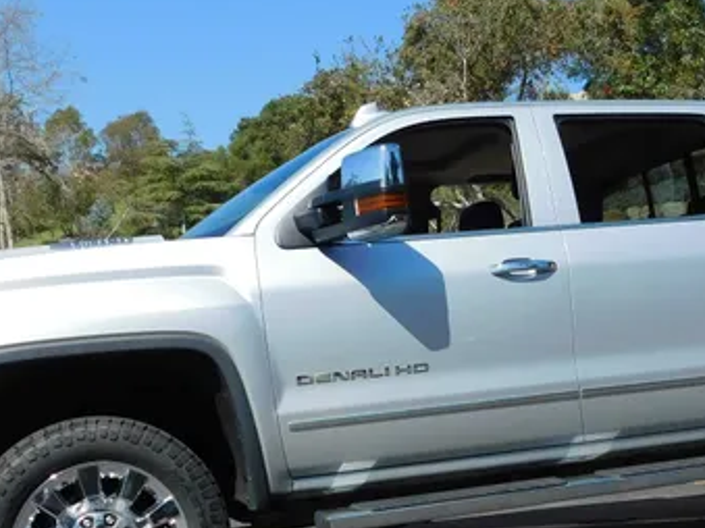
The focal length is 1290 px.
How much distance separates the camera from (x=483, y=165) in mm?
5739

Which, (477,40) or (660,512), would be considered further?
(477,40)

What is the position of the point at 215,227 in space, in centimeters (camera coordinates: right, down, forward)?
(-53, -14, 511)

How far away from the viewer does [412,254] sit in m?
4.91

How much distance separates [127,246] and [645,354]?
207 cm

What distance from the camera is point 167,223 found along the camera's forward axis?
5153cm

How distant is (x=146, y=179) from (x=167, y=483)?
54.4 metres

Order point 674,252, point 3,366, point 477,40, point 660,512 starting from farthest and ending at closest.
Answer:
point 477,40 → point 660,512 → point 674,252 → point 3,366

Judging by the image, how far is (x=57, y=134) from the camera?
34.5 m

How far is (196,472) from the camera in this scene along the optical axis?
4554mm

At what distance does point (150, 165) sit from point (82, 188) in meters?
14.7

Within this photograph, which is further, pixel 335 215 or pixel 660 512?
pixel 660 512

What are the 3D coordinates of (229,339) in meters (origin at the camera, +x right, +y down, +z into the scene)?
(-0.43, 0.27, 4.62)

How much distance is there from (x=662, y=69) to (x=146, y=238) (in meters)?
24.2

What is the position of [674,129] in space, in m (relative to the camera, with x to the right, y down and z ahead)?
(1.46, -0.61, 5.79)

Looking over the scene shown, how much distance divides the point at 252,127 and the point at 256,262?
7229cm

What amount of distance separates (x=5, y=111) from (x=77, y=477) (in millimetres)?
26355

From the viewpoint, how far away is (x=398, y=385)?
188 inches

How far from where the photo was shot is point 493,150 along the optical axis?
5582 millimetres

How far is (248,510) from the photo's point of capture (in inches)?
192

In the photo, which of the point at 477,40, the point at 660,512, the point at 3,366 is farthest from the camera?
the point at 477,40

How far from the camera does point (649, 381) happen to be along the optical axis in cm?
511
